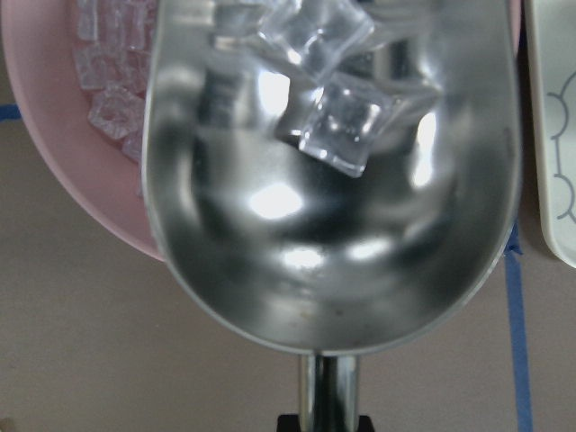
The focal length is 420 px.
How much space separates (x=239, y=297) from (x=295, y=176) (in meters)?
0.067

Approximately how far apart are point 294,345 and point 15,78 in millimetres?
164

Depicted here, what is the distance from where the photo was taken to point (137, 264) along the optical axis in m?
0.269

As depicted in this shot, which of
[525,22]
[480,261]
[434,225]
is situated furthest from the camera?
[525,22]

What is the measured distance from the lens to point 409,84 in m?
0.175

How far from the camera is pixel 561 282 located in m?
0.268

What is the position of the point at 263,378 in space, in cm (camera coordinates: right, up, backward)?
(-1.7, -10.9, -27.7)

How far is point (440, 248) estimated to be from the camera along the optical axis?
16.0 cm

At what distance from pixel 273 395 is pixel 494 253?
0.187 meters

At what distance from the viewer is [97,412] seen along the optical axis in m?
0.281

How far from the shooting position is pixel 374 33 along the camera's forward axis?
180mm

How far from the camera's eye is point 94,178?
18.8cm

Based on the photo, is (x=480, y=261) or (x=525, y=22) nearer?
(x=480, y=261)

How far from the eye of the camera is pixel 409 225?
180 mm

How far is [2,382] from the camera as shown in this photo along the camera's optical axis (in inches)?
10.97

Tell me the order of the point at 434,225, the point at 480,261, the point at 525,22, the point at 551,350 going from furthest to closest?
the point at 551,350 > the point at 525,22 > the point at 434,225 > the point at 480,261

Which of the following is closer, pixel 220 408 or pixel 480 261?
pixel 480 261

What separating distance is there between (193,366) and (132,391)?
4.5 cm

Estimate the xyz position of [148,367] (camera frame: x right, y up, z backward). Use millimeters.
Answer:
(-93, -102, -277)

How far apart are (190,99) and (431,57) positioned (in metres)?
0.108

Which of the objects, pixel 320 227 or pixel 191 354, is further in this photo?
pixel 191 354

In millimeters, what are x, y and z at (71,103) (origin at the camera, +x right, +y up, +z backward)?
(-101, 52, -194)
